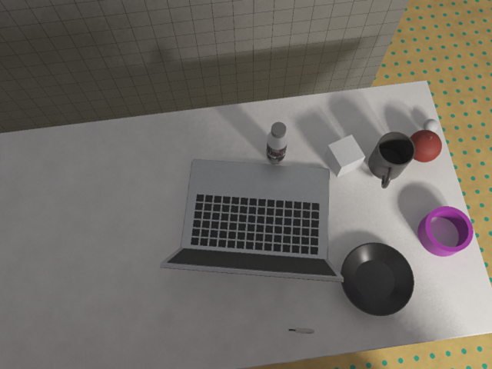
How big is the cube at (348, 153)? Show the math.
Real span ≈ 7.2 cm
Opposite edges: (329, 163), (359, 148)
Apparent span = √((359 - 329)² + (163 - 148)²) = 34 px
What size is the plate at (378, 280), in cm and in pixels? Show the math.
Real span ≈ 14.5 cm
Opposite edges: (350, 252), (404, 306)
Apparent span = √((404 - 350)² + (306 - 252)²) = 76 px
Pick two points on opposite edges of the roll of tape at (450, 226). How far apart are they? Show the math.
Real span ≈ 10.5 cm
Opposite edges: (427, 250), (464, 213)
Apparent span = √((464 - 427)² + (250 - 213)²) = 52 px
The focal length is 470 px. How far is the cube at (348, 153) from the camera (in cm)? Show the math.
Depth = focal length · real span / apparent span = 470 · 7.2 / 34 = 99.5 cm
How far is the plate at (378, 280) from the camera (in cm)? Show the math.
Depth = focal length · real span / apparent span = 470 · 14.5 / 76 = 89.7 cm
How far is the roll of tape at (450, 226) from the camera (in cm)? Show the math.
Depth = focal length · real span / apparent span = 470 · 10.5 / 52 = 94.9 cm
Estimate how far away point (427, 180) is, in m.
1.027
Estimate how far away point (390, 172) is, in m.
0.956
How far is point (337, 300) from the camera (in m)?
0.940
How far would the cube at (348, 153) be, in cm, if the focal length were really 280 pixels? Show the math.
Depth = focal length · real span / apparent span = 280 · 7.2 / 34 = 59.3 cm
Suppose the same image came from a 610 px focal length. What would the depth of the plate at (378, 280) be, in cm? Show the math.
Depth = focal length · real span / apparent span = 610 · 14.5 / 76 = 116.4 cm
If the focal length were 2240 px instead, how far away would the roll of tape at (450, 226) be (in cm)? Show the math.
Depth = focal length · real span / apparent span = 2240 · 10.5 / 52 = 452.3 cm
